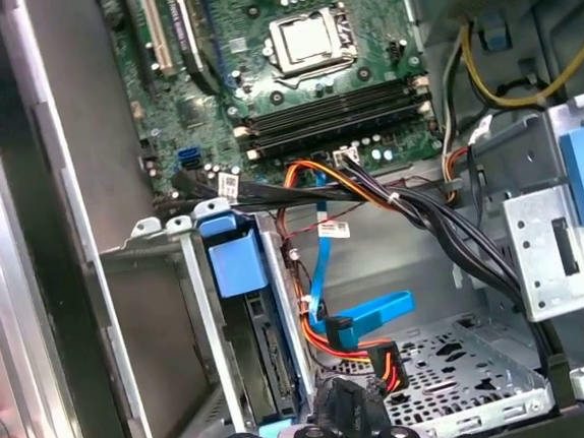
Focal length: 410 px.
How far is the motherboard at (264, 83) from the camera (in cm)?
34.0
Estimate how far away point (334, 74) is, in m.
0.33
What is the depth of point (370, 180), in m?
0.28
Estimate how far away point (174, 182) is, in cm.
29.9
